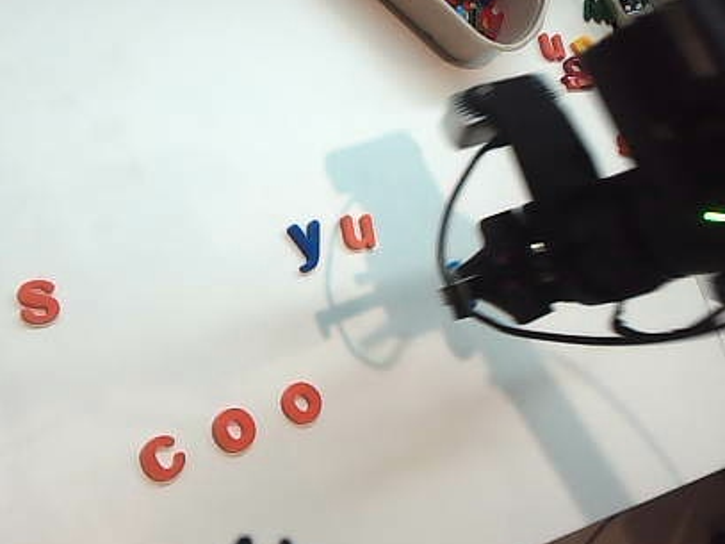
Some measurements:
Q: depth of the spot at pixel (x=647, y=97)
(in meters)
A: 0.329m
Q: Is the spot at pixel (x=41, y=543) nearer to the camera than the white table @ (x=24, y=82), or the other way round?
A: the spot at pixel (x=41, y=543)
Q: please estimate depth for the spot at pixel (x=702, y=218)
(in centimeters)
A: 33.1cm
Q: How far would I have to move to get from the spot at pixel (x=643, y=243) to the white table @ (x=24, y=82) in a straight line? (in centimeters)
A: 35.4cm
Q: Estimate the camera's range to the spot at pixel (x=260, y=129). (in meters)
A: 0.535m
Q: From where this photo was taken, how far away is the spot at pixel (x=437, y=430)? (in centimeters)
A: 53.1cm
